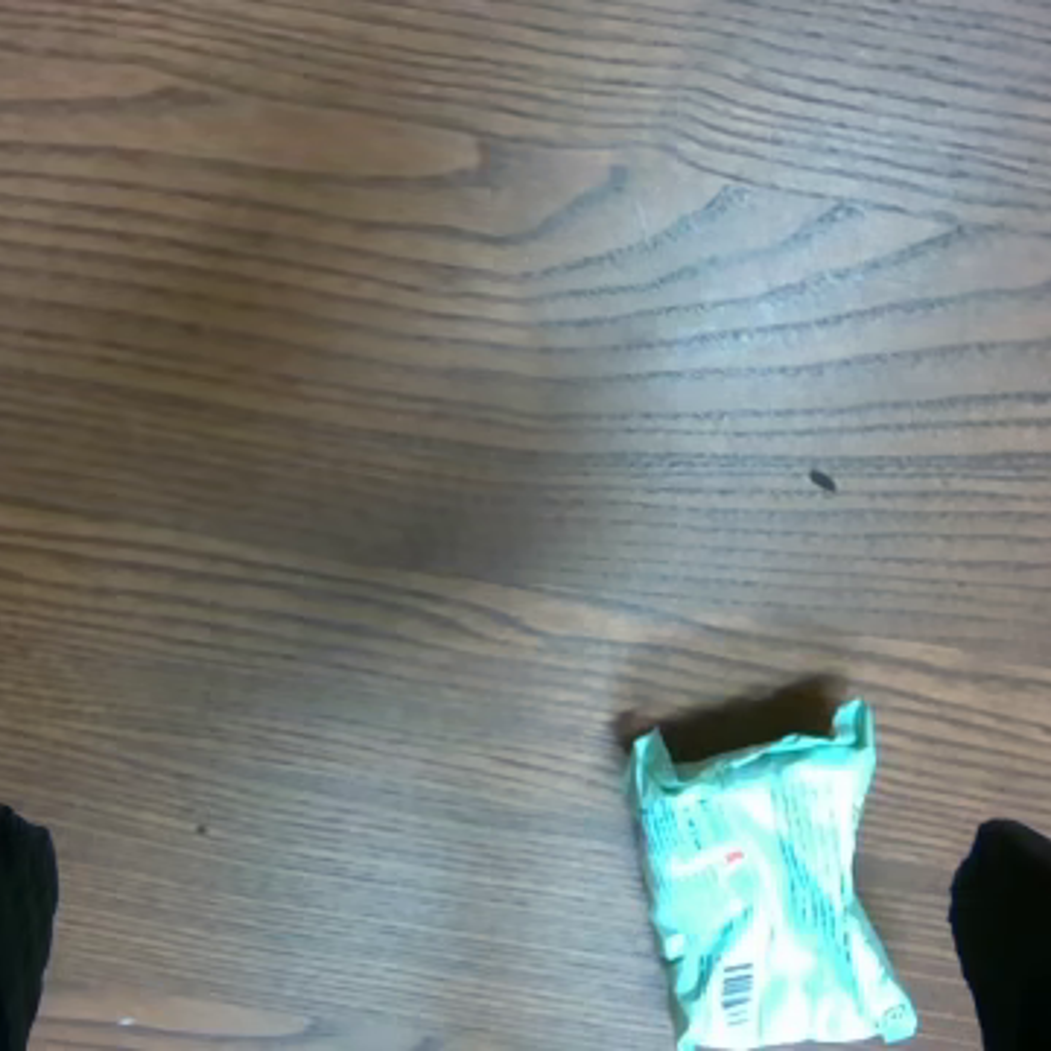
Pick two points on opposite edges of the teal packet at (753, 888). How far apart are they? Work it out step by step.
True size ≈ 5.7 cm
Edges: (653, 903), (850, 874)
Apparent size = √((850 − 653)² + (903 − 874)²) = 199 px
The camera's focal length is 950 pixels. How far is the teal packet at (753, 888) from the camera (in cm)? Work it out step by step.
Depth = focal length × true size / apparent size = 950 × 5.7 / 199 = 27.2 cm
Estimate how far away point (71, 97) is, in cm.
25.0
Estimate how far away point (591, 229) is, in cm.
25.7
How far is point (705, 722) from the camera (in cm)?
29.1
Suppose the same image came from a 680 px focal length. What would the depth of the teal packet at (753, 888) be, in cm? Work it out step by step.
Depth = focal length × true size / apparent size = 680 × 5.7 / 199 = 19.5 cm
